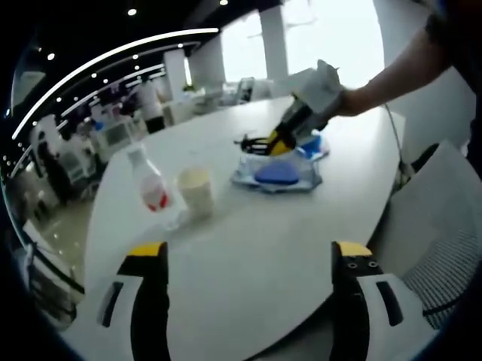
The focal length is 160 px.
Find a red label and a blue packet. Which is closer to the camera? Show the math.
Red label: pixel (157, 201), depth ~ 23.9 cm
Blue packet: pixel (280, 173), depth ~ 38.8 cm
Comparison: 23.9 < 38.8
Closer to the camera: red label
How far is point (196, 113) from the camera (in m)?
2.821
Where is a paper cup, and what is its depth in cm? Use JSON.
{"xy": [196, 189], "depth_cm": 26.3}
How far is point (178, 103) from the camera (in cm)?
266.5
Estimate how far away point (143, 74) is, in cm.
377.1
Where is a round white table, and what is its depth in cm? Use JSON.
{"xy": [263, 241], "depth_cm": 25.4}
